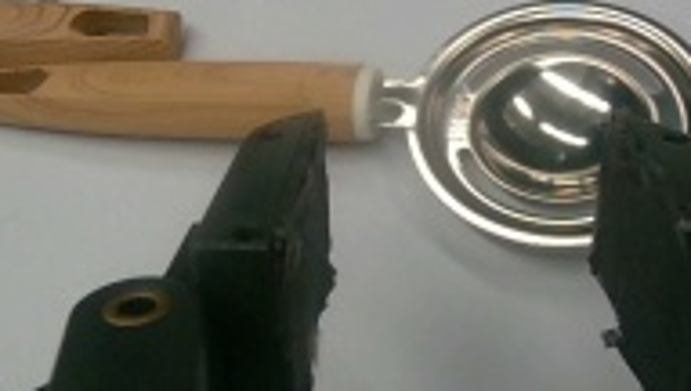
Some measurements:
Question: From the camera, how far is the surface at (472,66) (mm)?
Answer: 200 mm

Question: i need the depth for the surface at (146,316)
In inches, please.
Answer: 2.8 in

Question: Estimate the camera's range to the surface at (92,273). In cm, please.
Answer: 20.1 cm

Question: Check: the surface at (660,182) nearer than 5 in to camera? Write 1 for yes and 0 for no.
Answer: 1

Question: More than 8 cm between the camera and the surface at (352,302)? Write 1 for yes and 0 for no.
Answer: 1

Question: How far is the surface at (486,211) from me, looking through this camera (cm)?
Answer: 18.0 cm

